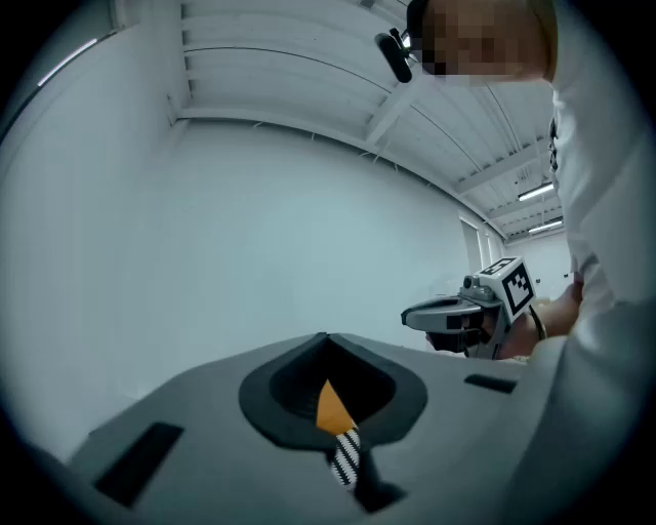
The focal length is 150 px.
The depth of the surface at (186, 223) is 86.6 centimeters.
The Euclidean distance from the surface at (279, 269) to the surface at (239, 321) measures 45.8 centimeters.
From where the picture was taken, the surface at (261, 205) is about 110.5 centimeters away.
